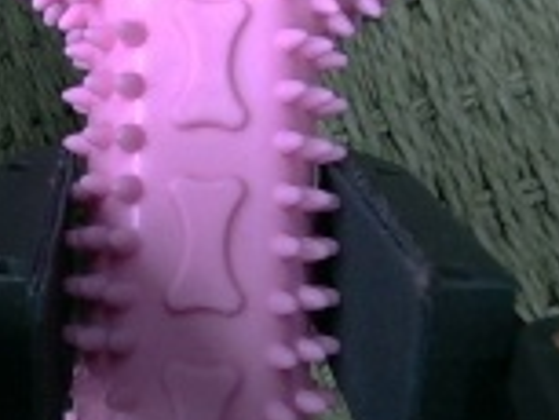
In this image, the depth of the pink spiky bone toy located at (202, 133) is roughly three inches.
The estimated depth of point (23, 418) from the camera is three inches.
Between point (367, 184) and point (389, 122), the object deeper in the scene is point (389, 122).
The vector from point (389, 122) to the pink spiky bone toy located at (202, 133) has a length of five inches.
The camera sees point (126, 74) at a depth of three inches.
The Euclidean distance from point (367, 184) to point (126, 74) measures one inch.
Point (210, 352) has a depth from the camera of three inches.
The Euclidean distance from point (264, 217) to point (498, 345) measures one inch.
